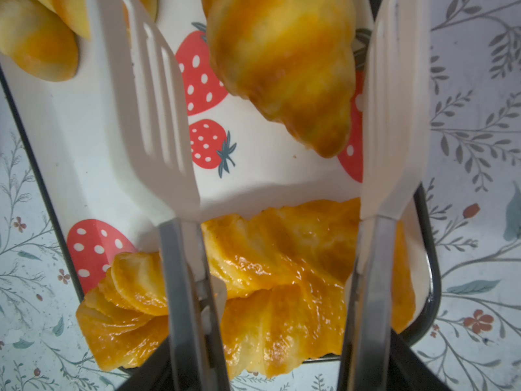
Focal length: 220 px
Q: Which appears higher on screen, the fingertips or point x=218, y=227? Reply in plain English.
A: Point x=218, y=227 is higher in the picture.
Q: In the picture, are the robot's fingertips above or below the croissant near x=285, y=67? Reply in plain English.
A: The robot's fingertips appear below the croissant near x=285, y=67 in the picture.
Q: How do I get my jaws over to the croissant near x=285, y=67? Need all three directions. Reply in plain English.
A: Head 0.1 inches right, 3.5 inches up and 2.0 inches forward.
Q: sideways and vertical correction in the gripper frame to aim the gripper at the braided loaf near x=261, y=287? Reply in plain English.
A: The alignment correction needed for the braided loaf near x=261, y=287 in the gripper's own frame is 0.5 inches left and 0.8 inches down.
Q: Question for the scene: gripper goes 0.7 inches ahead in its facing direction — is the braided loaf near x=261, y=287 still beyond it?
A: Yes.
